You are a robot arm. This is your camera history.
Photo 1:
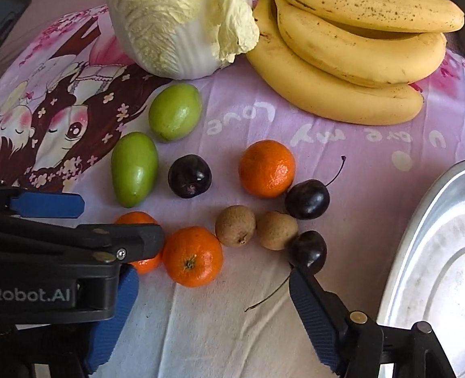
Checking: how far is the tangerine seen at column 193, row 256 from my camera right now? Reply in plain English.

The depth of the tangerine seen at column 193, row 256 is 0.132 meters.

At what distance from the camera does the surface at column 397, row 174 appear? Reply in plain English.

Seen from the camera, the surface at column 397, row 174 lies at a depth of 0.155 meters.

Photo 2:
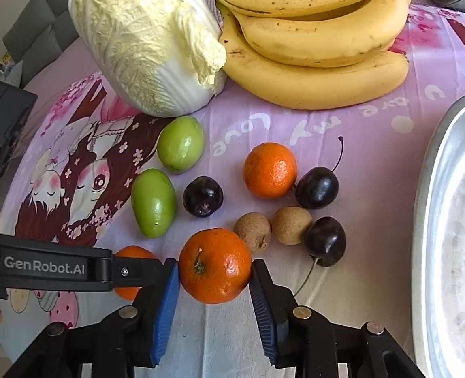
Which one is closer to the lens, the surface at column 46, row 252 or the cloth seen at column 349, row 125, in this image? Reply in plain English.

Comparing the surface at column 46, row 252 with the cloth seen at column 349, row 125, the nearer to the camera is the surface at column 46, row 252.

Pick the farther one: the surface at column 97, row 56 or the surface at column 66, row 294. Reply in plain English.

Of the surface at column 97, row 56 and the surface at column 66, row 294, the more distant from the viewpoint is the surface at column 66, row 294.

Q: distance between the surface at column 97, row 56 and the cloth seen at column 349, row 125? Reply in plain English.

The actual distance between the surface at column 97, row 56 and the cloth seen at column 349, row 125 is close to 0.195 meters.

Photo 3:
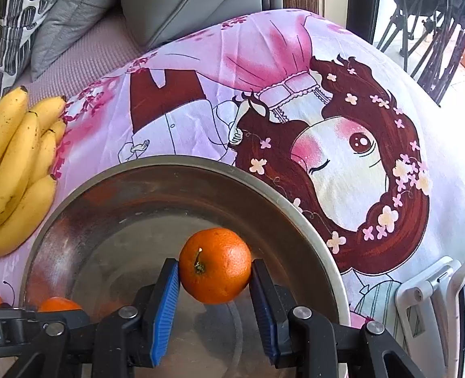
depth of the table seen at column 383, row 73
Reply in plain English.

The distance from the camera to the table seen at column 383, row 73 is 0.201 meters.

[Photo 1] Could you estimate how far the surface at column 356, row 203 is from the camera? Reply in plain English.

Measured from the camera, the surface at column 356, row 203 is 0.152 meters away.

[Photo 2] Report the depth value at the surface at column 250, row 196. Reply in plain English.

The depth at the surface at column 250, row 196 is 0.172 meters.

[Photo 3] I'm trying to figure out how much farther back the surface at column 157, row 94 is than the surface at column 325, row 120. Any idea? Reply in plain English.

Measured from the camera, the surface at column 157, row 94 sits behind the surface at column 325, row 120 by 0.056 meters.

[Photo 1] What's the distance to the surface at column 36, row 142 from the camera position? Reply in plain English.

The estimated depth of the surface at column 36, row 142 from the camera is 0.212 meters.

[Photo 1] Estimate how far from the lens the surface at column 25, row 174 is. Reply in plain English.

The surface at column 25, row 174 appears at a camera distance of 0.200 meters.

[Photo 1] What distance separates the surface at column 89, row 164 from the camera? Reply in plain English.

The depth of the surface at column 89, row 164 is 0.190 meters.

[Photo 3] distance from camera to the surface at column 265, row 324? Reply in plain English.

The surface at column 265, row 324 has a depth from the camera of 0.078 meters.

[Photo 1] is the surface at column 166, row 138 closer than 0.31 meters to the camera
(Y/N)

Y

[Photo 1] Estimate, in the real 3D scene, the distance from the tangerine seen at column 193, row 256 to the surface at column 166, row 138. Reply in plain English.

The tangerine seen at column 193, row 256 and the surface at column 166, row 138 sit about 0.090 meters from each other.

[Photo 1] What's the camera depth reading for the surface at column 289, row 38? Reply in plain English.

The depth of the surface at column 289, row 38 is 0.144 meters.

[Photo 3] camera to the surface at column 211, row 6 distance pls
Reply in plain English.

Looking through the camera, the surface at column 211, row 6 is about 0.290 meters away.

